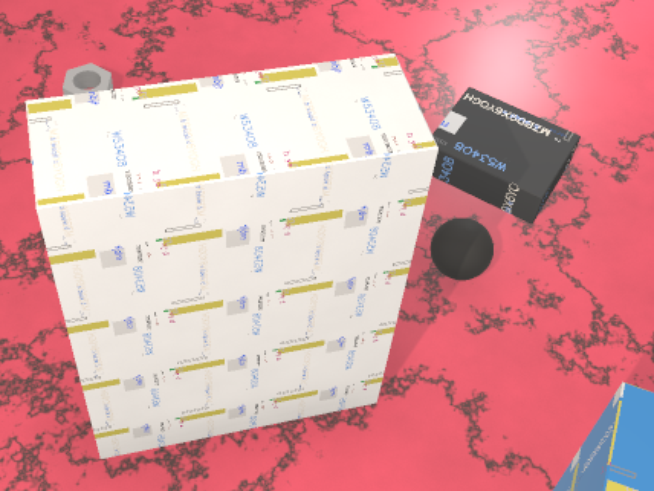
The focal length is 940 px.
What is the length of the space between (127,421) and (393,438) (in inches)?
5.94

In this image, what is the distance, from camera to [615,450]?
1.155 ft

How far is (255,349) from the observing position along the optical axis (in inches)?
18.47

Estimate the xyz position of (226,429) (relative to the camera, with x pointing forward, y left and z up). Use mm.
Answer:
(529, 56, -103)

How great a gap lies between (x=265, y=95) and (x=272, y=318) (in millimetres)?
114

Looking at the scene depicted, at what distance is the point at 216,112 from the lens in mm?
384

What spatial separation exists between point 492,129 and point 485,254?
0.11m

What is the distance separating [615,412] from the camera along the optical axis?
367 millimetres

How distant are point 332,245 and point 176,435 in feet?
0.56

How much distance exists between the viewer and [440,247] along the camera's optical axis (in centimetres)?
58.9

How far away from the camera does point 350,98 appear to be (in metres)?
0.40

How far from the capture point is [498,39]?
0.76m

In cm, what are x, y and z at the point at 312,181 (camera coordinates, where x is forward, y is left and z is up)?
(37.8, 0.6, 2.6)

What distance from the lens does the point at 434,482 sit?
1.726 feet

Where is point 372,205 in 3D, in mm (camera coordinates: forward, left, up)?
(401, -19, 17)

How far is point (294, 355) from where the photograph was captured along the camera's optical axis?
0.48m
